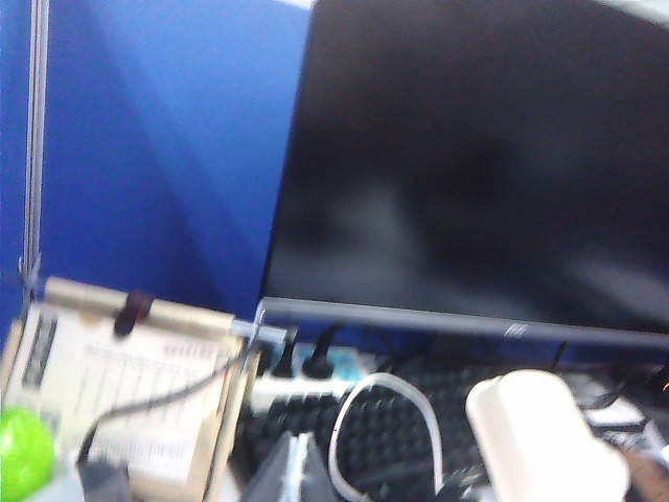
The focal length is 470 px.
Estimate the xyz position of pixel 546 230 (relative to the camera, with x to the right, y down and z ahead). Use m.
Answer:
(0.227, -0.024, 0.533)

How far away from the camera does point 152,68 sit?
502 millimetres

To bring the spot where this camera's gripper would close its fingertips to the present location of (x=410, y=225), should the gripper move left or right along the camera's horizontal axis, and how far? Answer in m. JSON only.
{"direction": "right", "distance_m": 0.078}

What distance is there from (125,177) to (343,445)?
1.216ft

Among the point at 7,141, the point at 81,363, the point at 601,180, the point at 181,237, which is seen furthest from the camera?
the point at 181,237

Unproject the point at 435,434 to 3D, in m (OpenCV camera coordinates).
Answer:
(0.092, 0.182, 0.476)

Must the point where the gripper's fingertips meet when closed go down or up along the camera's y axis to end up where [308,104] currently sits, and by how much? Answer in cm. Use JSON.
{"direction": "up", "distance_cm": 16.8}

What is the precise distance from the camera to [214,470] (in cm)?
39.8

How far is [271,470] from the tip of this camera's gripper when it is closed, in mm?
11

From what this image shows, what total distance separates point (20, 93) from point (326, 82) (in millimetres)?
291

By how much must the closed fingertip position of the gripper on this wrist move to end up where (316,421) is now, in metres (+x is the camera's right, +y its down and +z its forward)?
(-0.018, 0.133, 0.384)

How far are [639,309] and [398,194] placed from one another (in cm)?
38.2

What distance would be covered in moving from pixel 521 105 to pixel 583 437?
341 millimetres

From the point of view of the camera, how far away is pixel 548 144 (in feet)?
1.616

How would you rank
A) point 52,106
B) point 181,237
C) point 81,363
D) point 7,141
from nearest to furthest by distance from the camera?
point 81,363 < point 7,141 < point 52,106 < point 181,237

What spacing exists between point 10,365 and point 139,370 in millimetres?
106

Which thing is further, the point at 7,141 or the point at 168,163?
the point at 168,163

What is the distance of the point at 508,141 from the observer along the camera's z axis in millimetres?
479

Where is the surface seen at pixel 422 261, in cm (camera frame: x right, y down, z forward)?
(8.5, 1.0, 50.5)

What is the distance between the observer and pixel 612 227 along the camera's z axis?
1.821 feet

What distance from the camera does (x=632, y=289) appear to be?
23.66 inches

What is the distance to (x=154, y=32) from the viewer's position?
0.492 m

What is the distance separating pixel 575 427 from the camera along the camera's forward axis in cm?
49.6

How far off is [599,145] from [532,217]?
10.0cm

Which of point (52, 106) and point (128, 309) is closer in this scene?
point (128, 309)

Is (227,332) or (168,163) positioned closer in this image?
(227,332)

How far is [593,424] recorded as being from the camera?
0.672m
